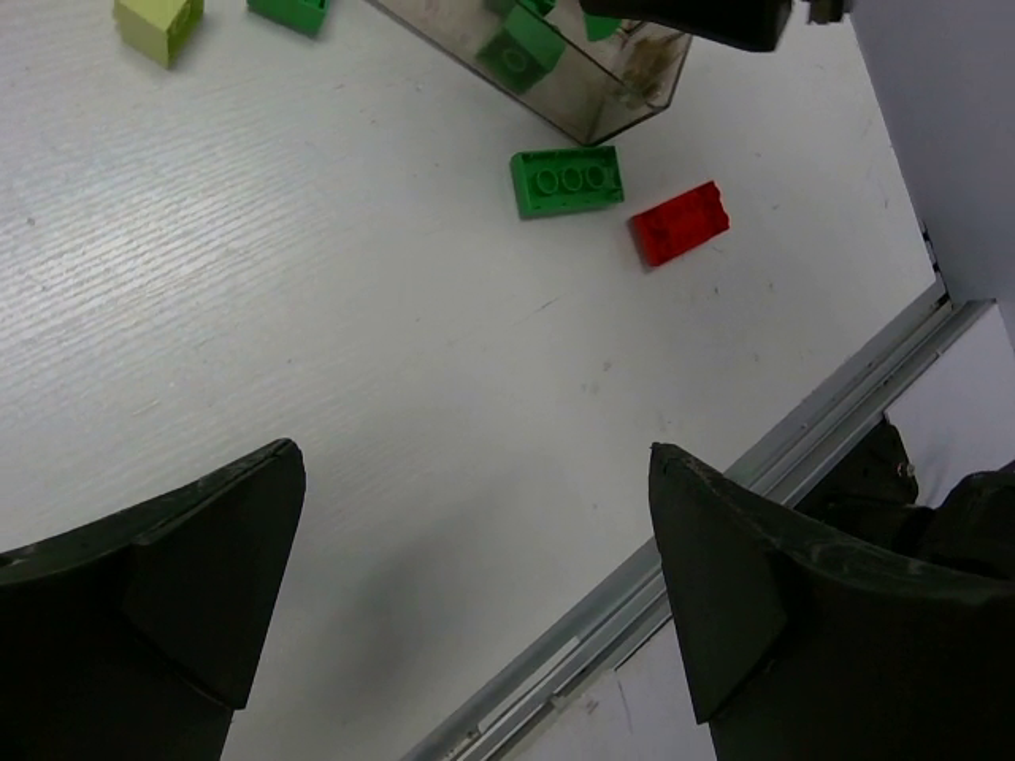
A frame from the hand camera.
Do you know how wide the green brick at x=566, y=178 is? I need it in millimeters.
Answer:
36 mm
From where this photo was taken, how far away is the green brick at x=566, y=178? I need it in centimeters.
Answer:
34 cm
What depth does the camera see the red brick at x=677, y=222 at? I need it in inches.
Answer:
14 in
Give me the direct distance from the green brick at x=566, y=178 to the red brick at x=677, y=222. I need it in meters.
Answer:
0.07 m
